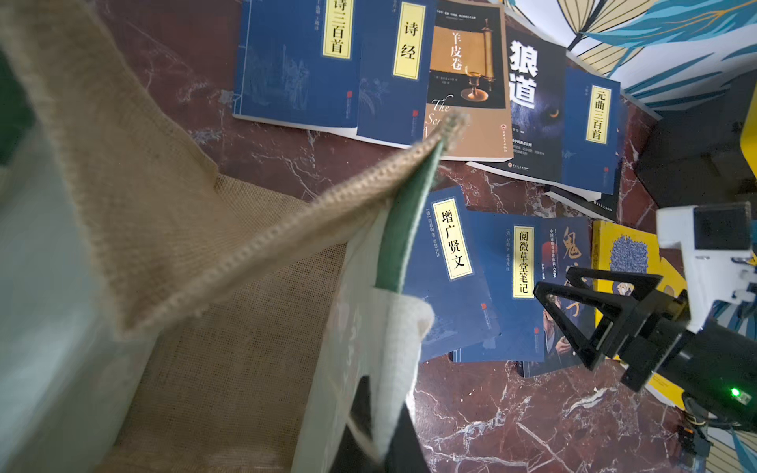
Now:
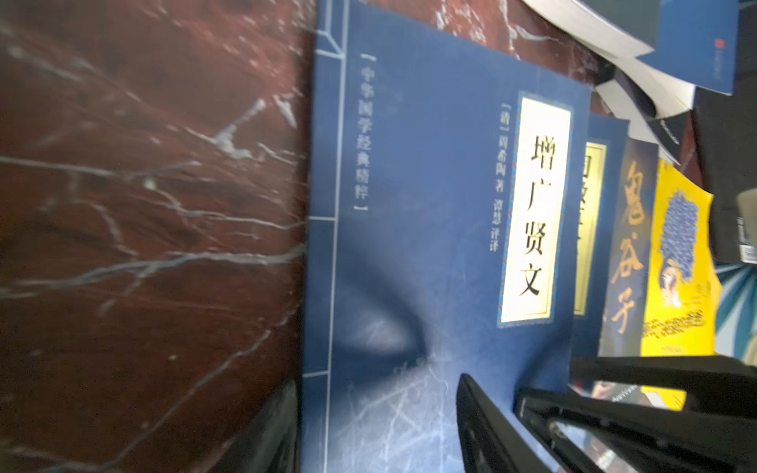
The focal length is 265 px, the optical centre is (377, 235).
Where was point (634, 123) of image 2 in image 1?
[574, 205]
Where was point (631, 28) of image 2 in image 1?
[546, 177]
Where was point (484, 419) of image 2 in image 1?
on the gripper
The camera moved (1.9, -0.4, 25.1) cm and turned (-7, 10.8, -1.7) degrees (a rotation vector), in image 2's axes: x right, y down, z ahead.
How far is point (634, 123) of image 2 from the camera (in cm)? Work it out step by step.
In image 1: (574, 205)
Lens distortion: small
With the camera's turn undone = (574, 205) rotated by (7, -10.8, 1.7) degrees = (509, 181)
Shift in x = 509 - 634 = -125 px
Pixels from centre = 509 - 377 = 132 px
Depth = (focal length * move right - pixels from centre * move ahead) / shift = (265 * 1.9 - 132 * 25.1) / (-125) = (503.5 - 3313.2) / (-125) = -2809.7 / (-125) = 22.5 cm
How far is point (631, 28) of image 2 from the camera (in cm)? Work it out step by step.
In image 1: (546, 177)
Lens distortion: small, but non-square pixels can throw off triangulation
Estimated depth: about 16.1 cm
